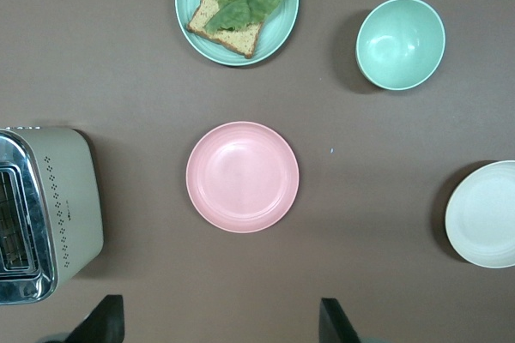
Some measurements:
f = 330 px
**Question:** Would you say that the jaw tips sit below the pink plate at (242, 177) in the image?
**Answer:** Yes.

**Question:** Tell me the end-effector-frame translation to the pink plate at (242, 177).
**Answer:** 0.8 cm right, then 4.8 cm up, then 44.7 cm forward.

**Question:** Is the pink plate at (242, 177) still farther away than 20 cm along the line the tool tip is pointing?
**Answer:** Yes.

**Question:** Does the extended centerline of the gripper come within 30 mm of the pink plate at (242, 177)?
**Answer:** No.

